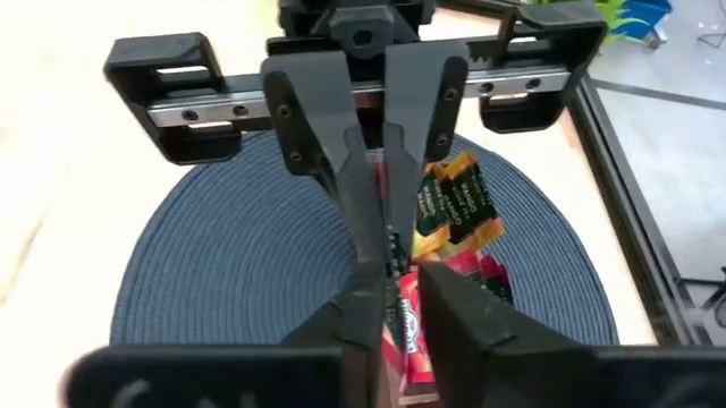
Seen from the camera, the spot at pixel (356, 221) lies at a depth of 11.4 centimeters.
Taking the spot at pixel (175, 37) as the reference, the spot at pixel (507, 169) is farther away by 22.9 centimeters.
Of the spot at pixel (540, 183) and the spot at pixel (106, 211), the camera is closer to the spot at pixel (106, 211).
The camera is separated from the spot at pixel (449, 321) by 7.6 centimeters.
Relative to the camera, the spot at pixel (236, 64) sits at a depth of 36.8 centimeters.
